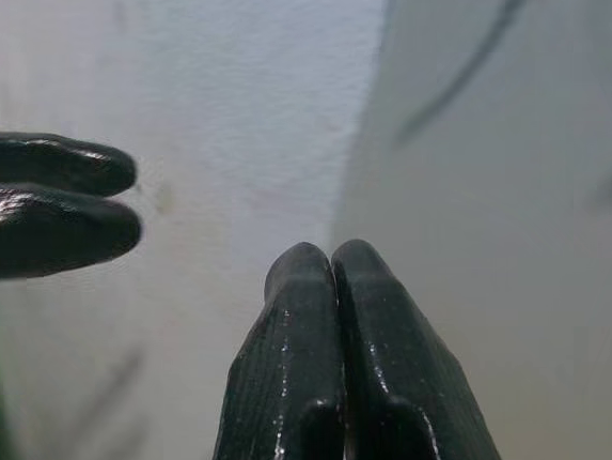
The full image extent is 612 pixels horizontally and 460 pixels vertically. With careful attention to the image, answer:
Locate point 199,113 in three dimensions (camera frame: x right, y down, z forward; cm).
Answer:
(-6.3, -6.8, 25.5)

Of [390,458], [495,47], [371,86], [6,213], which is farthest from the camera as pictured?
[371,86]

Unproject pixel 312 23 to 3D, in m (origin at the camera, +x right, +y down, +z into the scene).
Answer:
(0.003, -0.088, 0.185)

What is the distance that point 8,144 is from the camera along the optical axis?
13.5 centimetres

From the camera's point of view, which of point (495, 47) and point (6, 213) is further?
point (495, 47)

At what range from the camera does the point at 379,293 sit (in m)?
0.072

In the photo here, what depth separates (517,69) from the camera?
12.9cm

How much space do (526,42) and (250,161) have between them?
0.138m

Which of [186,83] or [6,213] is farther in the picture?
[186,83]

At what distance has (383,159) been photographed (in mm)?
168

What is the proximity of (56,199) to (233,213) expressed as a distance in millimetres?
128

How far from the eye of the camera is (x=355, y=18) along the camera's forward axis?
0.169 metres

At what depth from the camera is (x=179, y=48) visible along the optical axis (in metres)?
0.262

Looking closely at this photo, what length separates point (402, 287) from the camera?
0.250ft

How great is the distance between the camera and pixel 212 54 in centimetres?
24.0

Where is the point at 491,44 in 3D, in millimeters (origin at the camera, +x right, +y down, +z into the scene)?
(57, -57, 133)

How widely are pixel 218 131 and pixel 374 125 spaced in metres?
0.107

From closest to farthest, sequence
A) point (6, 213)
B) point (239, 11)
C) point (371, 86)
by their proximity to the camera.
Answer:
point (6, 213), point (371, 86), point (239, 11)

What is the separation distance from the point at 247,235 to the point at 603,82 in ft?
0.554

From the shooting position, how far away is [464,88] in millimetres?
142

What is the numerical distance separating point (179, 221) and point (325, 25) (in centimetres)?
16.1

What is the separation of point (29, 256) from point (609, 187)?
0.508 feet

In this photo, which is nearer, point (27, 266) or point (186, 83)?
point (27, 266)
